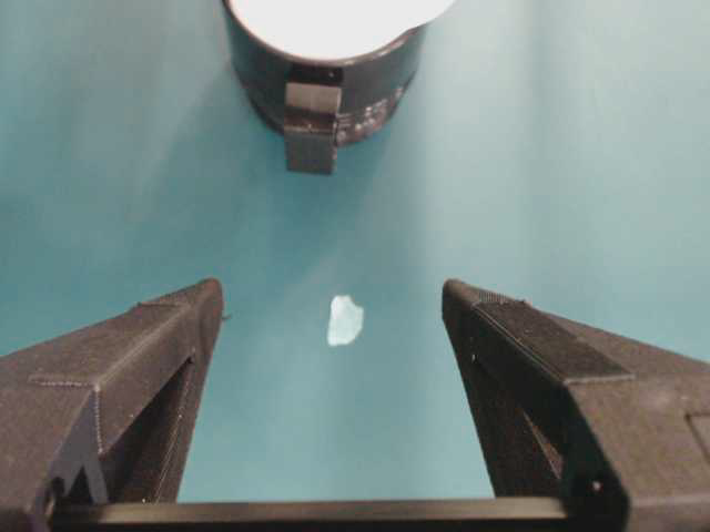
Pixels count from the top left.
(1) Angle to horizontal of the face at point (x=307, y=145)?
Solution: approximately 89 deg
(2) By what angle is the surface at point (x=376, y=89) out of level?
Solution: approximately 89 deg
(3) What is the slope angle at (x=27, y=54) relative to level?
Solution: approximately 0 deg
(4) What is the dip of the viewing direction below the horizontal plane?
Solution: approximately 75 deg
